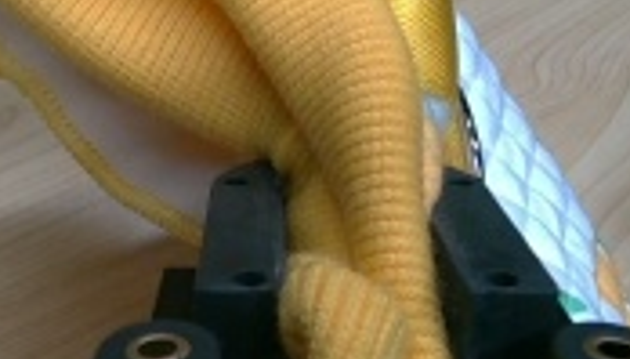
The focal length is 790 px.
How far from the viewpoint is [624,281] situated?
277 mm

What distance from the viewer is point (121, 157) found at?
129 mm

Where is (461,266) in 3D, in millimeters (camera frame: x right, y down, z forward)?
(15, 9, 83)

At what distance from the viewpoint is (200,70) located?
0.102 meters

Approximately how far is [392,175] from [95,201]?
0.170 metres

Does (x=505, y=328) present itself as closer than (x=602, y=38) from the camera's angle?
Yes

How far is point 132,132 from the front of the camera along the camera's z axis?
0.411 feet

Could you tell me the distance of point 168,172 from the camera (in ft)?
0.425

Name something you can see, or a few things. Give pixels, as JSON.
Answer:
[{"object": "garment", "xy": [222, 19]}]

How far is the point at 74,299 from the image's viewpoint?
0.716 feet

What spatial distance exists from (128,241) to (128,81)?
0.460 ft

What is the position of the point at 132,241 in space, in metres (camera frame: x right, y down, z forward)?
(-0.056, 0.019, 0.235)

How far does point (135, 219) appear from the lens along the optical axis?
240 millimetres

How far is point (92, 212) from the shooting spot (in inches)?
9.36

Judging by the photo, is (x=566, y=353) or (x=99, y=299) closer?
(x=566, y=353)
